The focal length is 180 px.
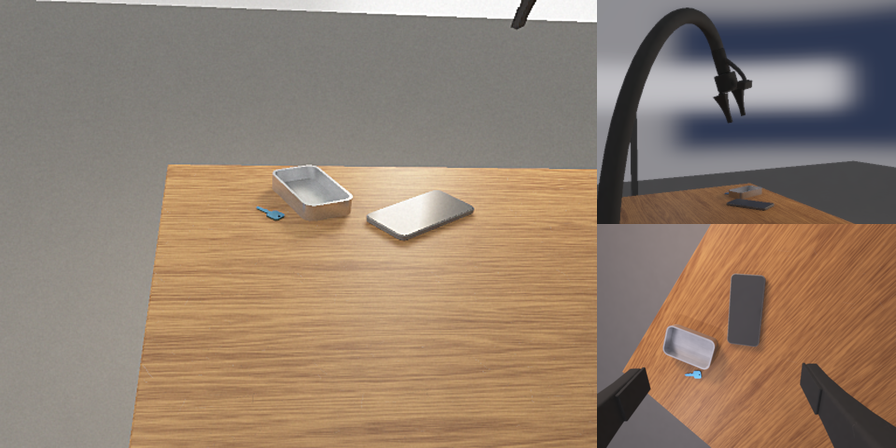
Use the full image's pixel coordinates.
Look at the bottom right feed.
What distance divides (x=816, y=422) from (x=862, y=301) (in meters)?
0.274

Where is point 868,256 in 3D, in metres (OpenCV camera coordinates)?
(0.217, -0.142, 0.315)

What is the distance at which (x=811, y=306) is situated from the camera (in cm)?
35.0

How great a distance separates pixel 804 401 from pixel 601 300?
1460 millimetres

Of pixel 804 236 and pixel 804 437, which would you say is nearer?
pixel 804 236

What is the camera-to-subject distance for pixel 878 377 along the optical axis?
35.3 centimetres

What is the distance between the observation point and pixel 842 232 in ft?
1.034

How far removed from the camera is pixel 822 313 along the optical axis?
0.349 meters

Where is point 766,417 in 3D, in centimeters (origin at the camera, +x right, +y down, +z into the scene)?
(4.7, 19.5, 42.1)

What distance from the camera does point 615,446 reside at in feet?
4.913

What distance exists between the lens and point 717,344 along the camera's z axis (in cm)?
40.5

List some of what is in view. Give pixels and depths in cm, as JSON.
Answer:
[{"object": "key", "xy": [695, 374], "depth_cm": 43.1}, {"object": "phone", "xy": [745, 308], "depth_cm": 36.9}, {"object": "tray", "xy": [690, 346], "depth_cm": 41.8}]

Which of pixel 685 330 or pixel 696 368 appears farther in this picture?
pixel 696 368

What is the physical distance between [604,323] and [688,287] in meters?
1.239

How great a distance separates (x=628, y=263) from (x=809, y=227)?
3.980 feet

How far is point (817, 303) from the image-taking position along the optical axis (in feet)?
1.140

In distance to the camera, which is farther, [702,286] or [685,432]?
[685,432]

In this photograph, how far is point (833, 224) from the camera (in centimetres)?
31.6
